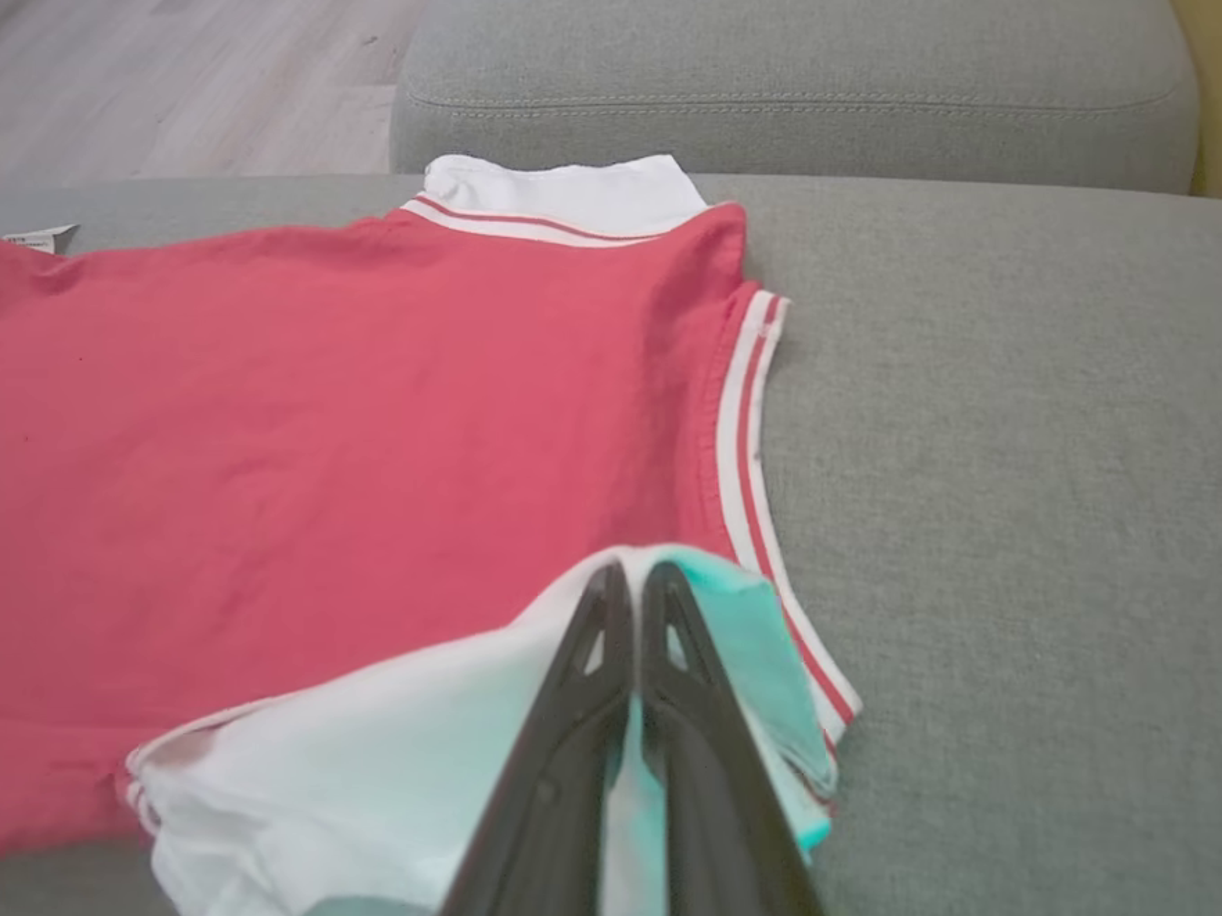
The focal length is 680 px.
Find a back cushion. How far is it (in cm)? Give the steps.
Pixel: (791, 71)
Edge pixels: (403, 62), (1195, 85)
Apparent size = sqrt((1195 - 403)^2 + (85 - 62)^2) = 792 px
Physical size: about 51.9 cm
Depth = focal length * physical size / apparent size = 680 * 51.9 / 792 = 44.6 cm
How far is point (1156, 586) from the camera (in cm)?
20.5
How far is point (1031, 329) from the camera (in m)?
0.259
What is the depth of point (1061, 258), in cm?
28.3
